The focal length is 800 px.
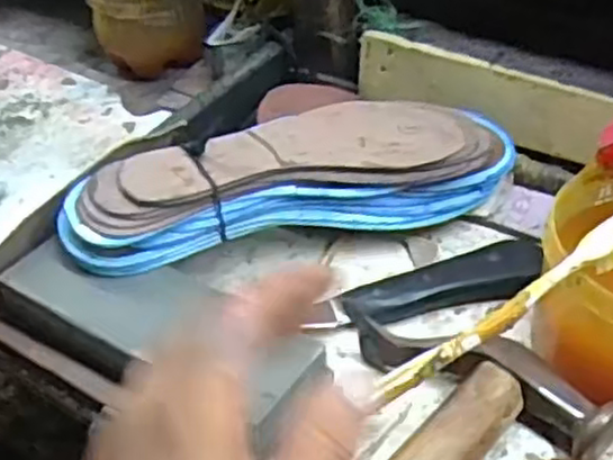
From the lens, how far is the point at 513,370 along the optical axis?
392mm

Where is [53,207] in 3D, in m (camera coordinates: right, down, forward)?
(-0.145, -0.013, 0.461)

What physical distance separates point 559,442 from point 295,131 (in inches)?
9.25

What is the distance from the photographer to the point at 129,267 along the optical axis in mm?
442

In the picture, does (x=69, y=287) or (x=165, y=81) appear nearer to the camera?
(x=69, y=287)

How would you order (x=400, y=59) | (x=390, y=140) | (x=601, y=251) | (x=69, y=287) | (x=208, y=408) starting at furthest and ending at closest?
(x=400, y=59) → (x=390, y=140) → (x=69, y=287) → (x=601, y=251) → (x=208, y=408)

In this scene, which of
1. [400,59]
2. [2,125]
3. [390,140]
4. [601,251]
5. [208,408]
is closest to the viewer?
[208,408]

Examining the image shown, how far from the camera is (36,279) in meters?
0.446

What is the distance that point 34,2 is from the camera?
894 mm

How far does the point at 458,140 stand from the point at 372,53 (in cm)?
11.5

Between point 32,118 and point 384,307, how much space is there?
378 mm

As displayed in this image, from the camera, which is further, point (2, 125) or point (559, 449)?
point (2, 125)

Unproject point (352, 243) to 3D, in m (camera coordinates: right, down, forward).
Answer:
(0.029, 0.009, 0.508)

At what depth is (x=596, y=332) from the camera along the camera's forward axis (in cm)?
36.9

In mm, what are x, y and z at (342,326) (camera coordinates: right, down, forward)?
(20, 54, 448)

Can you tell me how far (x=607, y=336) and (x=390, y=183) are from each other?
16.2 centimetres

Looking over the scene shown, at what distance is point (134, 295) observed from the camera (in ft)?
1.425

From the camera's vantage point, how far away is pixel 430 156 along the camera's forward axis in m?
0.486

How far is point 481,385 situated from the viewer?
1.256ft

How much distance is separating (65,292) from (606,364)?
0.282 m

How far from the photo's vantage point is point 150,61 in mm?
679

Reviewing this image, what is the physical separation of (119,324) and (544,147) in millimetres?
300

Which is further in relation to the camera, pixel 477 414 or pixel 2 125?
pixel 2 125
